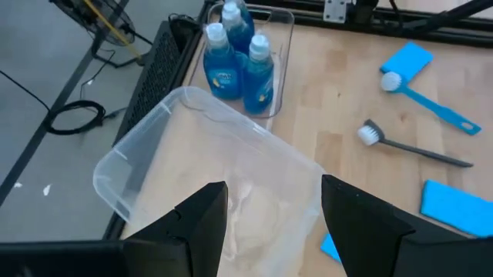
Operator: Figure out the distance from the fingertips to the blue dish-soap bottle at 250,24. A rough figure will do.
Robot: 41 cm
